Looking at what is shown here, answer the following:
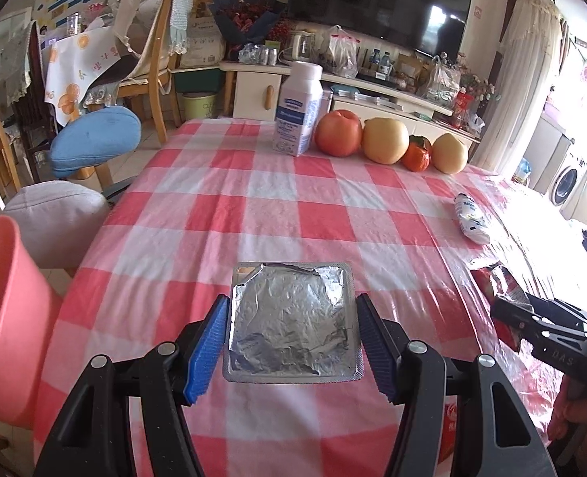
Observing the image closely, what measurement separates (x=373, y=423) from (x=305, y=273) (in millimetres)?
113

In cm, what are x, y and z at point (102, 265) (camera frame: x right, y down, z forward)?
(-17.0, 2.4, 17.2)

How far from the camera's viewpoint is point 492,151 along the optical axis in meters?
1.295

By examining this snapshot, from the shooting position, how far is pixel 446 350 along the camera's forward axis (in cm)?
16.4

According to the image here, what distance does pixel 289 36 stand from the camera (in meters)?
1.080

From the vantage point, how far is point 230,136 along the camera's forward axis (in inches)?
14.62

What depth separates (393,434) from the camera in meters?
0.116

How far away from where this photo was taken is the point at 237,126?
408 millimetres

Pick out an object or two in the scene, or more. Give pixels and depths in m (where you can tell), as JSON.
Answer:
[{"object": "dark television", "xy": [379, 8]}, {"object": "cream cabinet", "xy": [250, 90], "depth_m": 1.164}, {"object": "flat square silver foil packet", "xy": [291, 325], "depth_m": 0.108}, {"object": "red-and-white checked plastic-covered table", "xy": [253, 195], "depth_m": 0.267}, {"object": "pink plastic bucket", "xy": [1, 316]}]

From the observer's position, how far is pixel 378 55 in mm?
1199

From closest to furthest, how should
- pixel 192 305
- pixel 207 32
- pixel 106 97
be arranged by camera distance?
pixel 192 305, pixel 106 97, pixel 207 32

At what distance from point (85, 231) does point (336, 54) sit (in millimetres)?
1346

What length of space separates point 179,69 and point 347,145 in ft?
4.385

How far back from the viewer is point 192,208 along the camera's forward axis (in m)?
0.239

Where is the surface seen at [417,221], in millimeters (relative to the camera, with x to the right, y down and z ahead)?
(154, -21, 281)

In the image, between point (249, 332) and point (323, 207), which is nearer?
point (249, 332)

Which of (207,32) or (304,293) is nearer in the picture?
(304,293)

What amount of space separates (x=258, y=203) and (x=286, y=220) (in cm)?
3.7
